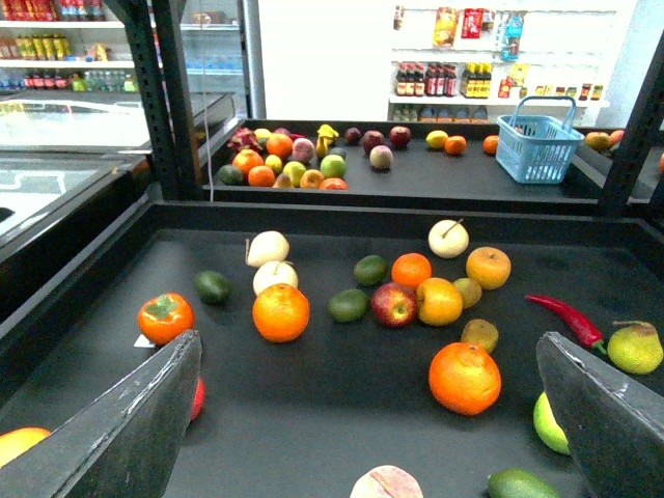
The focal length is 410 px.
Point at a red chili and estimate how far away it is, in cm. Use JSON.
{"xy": [588, 334], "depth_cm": 71.1}
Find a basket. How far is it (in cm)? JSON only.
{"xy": [537, 145], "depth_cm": 145.1}
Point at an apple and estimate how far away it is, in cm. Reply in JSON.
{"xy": [392, 300], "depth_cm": 73.9}
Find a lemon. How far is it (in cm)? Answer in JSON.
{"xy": [437, 139], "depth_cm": 182.5}
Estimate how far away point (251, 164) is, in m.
1.386
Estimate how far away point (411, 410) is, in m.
0.605
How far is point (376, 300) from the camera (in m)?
0.759
